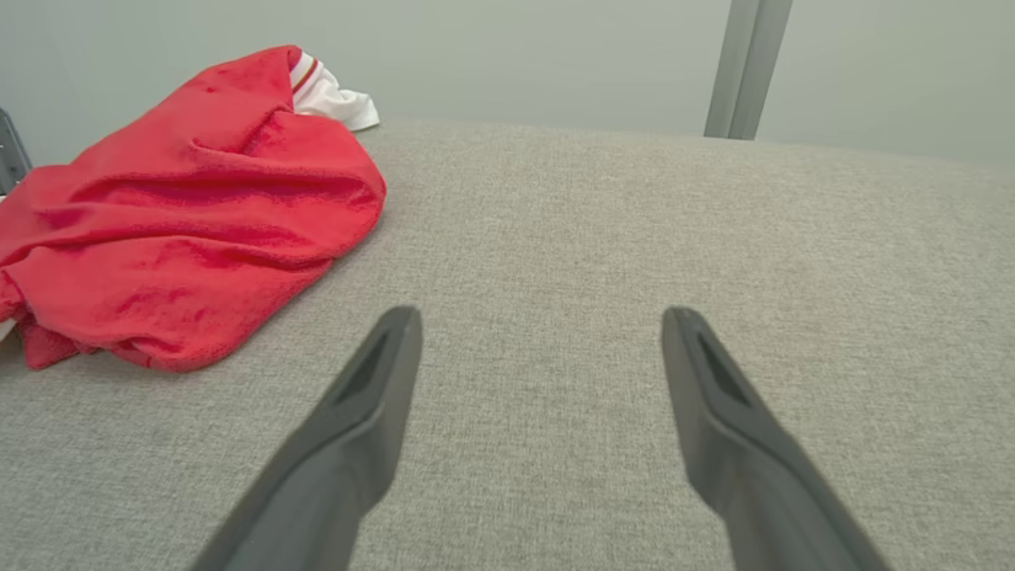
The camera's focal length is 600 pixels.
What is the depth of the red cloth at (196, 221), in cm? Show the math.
Actual span ≈ 16.9 cm
Endpoints: (9, 318), (356, 140)
Apparent span = √((356 − 9)² + (318 − 140)²) = 390 px
Depth = focal length × actual span / apparent span = 600 × 16.9 / 390 = 26.0 cm
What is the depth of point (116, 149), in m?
0.28
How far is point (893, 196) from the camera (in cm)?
36.9
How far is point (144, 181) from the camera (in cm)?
26.6
